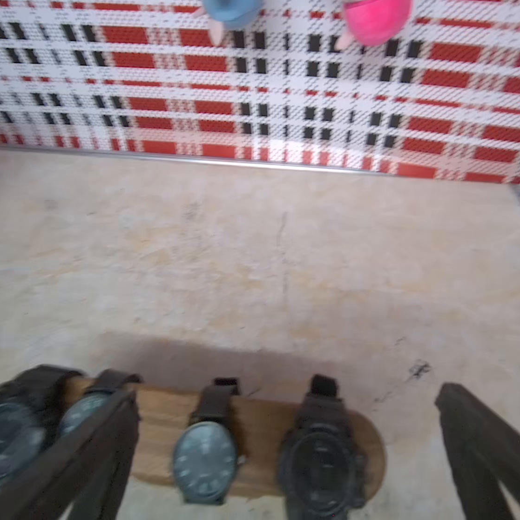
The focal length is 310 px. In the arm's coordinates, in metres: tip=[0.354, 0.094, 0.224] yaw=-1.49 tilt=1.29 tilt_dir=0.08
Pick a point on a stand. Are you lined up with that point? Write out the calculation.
Stand: at (260, 426)
Going straight down, the gripper lands at: (285, 501)
Error right in the picture ~ -0.017 m
Error up in the picture ~ 0.038 m
Picture right, in the arm's axes = (cos(yaw), sin(yaw)) = (cos(-1.49), sin(-1.49)) = (0.081, -0.997)
Picture up, in the arm's axes = (-sin(yaw), cos(yaw)) = (0.997, 0.081)
Move = error right * picture right + error up * picture up = -0.017 * (0.081, -0.997) + 0.038 * (0.997, 0.081) = (0.037, 0.020) m
New position = tip + move = (0.354, 0.094) + (0.037, 0.020) = (0.391, 0.114) m
Distance to move = sqrt(0.037**2 + 0.020**2) = 0.042 m
Lined up (within 0.02 m)? 0.042 >= 0.02, so no
